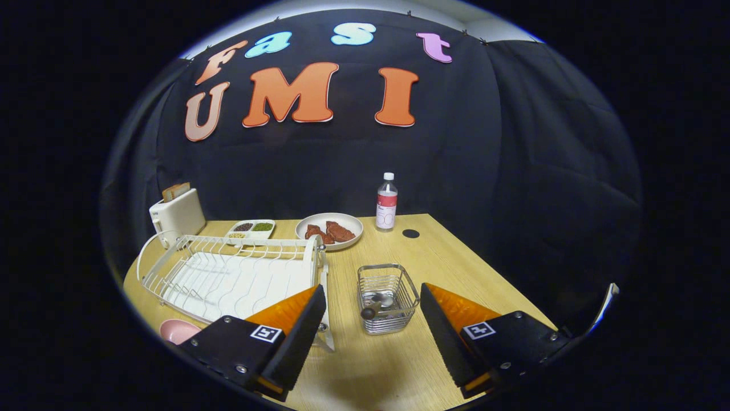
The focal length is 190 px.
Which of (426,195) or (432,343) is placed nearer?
(432,343)

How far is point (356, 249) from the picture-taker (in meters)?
0.466

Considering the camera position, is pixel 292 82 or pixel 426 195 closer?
pixel 292 82

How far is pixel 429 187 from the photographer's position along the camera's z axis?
752 millimetres

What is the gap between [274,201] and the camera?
662 millimetres

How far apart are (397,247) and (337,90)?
637mm

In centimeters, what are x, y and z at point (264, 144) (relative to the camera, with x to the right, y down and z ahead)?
(-38.8, -28.7, 56.5)

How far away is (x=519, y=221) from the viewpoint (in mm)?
520

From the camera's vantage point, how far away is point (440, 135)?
2.167 ft

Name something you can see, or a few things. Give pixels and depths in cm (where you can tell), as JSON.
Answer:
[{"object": "divided dish", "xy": [251, 228], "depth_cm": 49.7}, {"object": "clear bottle", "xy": [386, 202]}, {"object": "small wire basket", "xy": [386, 297]}, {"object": "white toaster", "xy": [178, 216]}, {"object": "white dish rack", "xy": [228, 274], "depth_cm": 29.3}, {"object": "pink plate", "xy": [178, 330]}]

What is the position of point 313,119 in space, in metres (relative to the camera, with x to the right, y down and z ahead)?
(-0.200, -0.377, 0.561)

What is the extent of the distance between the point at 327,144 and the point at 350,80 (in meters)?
0.302

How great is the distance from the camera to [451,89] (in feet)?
1.856

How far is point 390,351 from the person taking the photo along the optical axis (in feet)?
0.608

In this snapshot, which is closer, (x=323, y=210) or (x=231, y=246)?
(x=231, y=246)

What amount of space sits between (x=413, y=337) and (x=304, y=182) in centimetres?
63.8

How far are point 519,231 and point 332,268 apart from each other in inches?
25.27

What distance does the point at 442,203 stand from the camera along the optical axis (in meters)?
0.798
